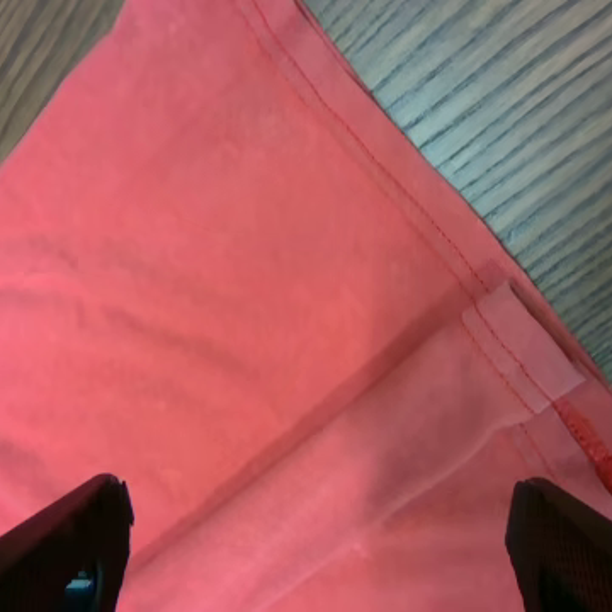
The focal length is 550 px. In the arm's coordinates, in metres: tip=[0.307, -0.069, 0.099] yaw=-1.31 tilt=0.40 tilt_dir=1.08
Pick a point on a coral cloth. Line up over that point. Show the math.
Coral cloth: at (215, 313)
Where the gripper would land: (409, 356)
Offset right in the picture ≈ -0.078 m
Offset up in the picture ≈ 0.010 m
Picture right, in the arm's axes = (cos(yaw), sin(yaw)) = (cos(-1.31), sin(-1.31)) = (0.258, -0.966)
Picture up, in the arm's axes = (-sin(yaw), cos(yaw)) = (0.966, 0.258)
Move = offset right × picture right + offset up × picture up = -0.078 × (0.258, -0.966) + 0.010 × (0.966, 0.258) = (-0.010, 0.078) m
Goal = tip + move = (0.307, -0.069) + (-0.010, 0.078) = (0.297, 0.009) m
Distance to move = √((-0.010)² + 0.078²) = 0.079 m
Lined up before the move (within 0.02 m)? 0.079 ≥ 0.02, so no
